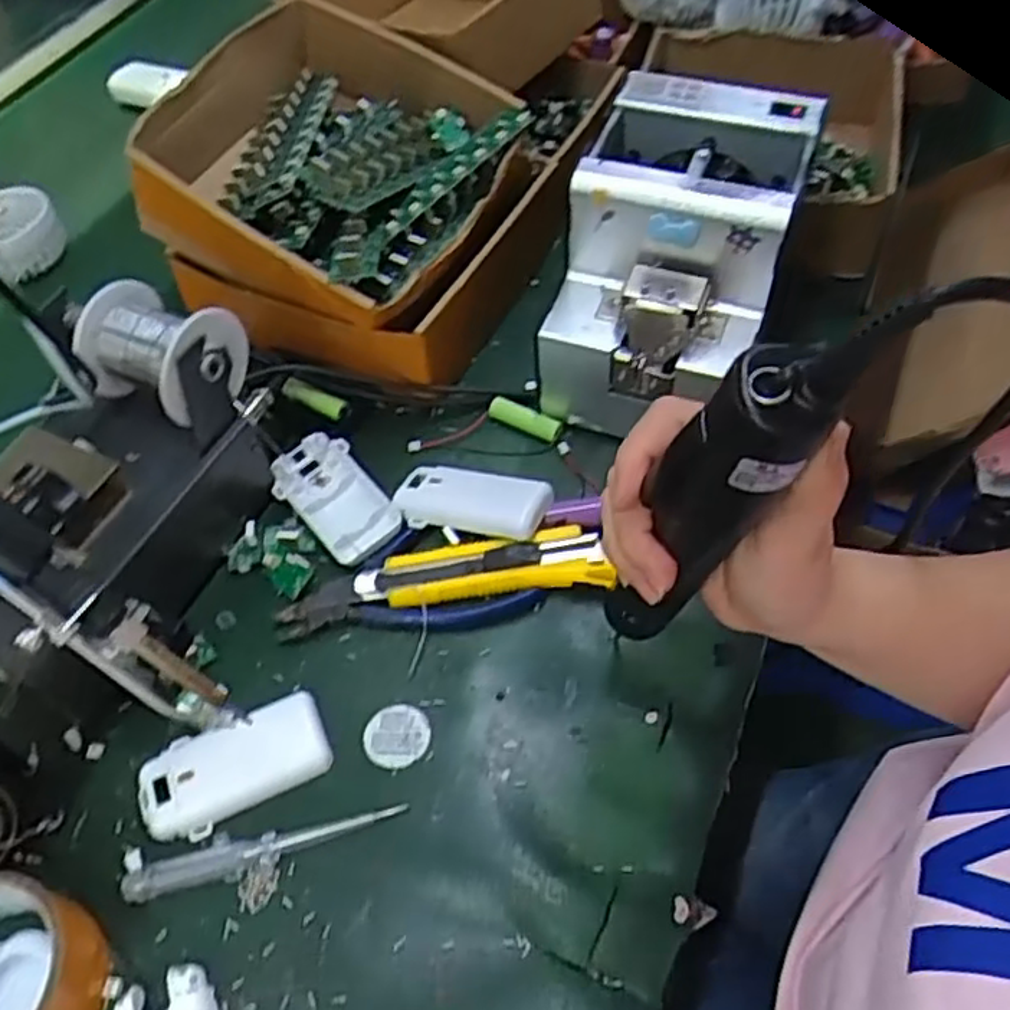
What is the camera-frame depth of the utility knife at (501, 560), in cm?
49.7
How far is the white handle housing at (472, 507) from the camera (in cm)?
51.7
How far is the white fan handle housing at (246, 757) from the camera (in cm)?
43.9
